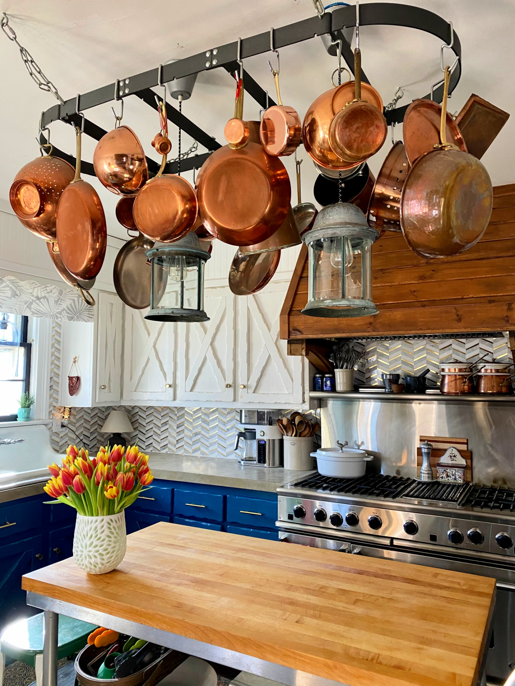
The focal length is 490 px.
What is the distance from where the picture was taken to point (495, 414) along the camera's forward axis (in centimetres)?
304

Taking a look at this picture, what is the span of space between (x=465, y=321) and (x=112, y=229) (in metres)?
2.62

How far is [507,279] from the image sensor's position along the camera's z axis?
2570 millimetres

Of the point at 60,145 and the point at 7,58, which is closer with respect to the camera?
the point at 7,58

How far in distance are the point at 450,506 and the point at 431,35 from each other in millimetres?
2115

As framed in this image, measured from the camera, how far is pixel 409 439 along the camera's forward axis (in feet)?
10.8

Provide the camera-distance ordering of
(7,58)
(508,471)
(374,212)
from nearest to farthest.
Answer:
(374,212)
(7,58)
(508,471)

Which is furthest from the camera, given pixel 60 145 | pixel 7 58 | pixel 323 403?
pixel 323 403

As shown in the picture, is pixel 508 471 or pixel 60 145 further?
pixel 508 471

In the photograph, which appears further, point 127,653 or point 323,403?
point 323,403

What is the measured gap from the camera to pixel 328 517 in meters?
2.82

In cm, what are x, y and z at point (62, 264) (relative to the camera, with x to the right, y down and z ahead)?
(-63, -25, 159)

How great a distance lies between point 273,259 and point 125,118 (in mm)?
1043

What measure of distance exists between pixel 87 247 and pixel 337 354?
8.18 ft

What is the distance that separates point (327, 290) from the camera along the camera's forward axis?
1314mm

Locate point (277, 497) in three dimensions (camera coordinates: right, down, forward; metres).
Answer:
(0.13, 0.97, 3.06)

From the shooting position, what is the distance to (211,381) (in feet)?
12.3

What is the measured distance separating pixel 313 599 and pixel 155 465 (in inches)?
96.5

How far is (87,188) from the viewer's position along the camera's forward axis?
4.50 ft

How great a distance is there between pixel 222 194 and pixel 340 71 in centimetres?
39

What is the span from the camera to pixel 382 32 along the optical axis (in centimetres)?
156

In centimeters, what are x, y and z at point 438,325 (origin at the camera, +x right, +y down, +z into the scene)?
(100, -10, 270)

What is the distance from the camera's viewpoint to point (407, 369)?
3.38m
